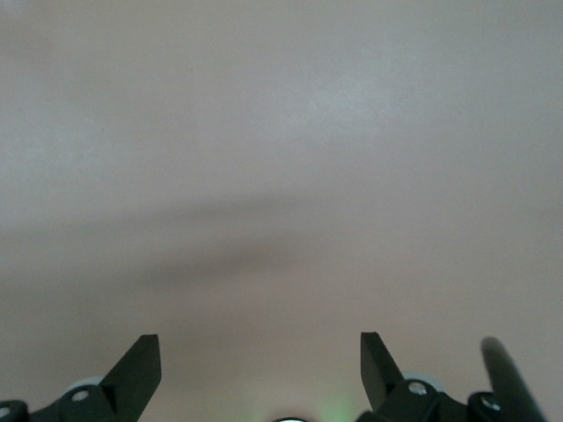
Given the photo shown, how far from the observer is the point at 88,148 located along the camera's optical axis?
59.6cm

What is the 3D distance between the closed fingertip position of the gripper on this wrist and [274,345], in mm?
534

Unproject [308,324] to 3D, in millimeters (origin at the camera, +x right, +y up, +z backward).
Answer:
(47, -215, -650)

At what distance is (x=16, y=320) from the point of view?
0.651 m

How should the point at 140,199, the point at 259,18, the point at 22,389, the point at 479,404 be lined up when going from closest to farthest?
the point at 479,404 < the point at 259,18 < the point at 140,199 < the point at 22,389

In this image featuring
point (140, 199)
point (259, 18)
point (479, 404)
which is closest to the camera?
point (479, 404)

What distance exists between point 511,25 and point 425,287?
1.530 ft

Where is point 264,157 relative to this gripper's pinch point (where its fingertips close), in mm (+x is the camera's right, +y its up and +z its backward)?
(-23, 155, -433)

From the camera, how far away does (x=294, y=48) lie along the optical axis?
56.5 cm

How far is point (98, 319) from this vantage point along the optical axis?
64.9 centimetres

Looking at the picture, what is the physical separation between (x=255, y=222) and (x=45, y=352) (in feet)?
1.614

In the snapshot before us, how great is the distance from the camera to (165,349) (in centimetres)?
66.1

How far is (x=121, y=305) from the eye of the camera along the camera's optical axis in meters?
0.644

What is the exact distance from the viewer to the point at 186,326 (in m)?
0.652

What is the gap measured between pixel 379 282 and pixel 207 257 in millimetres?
323

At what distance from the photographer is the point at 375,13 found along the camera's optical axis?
0.554 meters

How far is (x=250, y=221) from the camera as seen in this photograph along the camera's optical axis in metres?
0.616

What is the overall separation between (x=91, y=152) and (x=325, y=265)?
0.465 metres

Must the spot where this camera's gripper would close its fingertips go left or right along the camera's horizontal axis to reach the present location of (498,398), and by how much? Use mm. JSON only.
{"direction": "right", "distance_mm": 79}

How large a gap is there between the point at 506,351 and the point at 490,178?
0.342 metres

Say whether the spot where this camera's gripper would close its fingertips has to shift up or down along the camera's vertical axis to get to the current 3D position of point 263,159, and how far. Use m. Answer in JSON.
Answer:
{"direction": "up", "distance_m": 0.152}

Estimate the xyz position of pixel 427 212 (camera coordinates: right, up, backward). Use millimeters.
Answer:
(259, 0, -609)

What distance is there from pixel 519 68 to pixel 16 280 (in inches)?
38.42

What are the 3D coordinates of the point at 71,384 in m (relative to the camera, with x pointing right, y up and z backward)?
(-0.424, -0.345, -0.675)

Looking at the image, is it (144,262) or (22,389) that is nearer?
(144,262)

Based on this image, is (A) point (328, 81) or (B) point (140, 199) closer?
(A) point (328, 81)
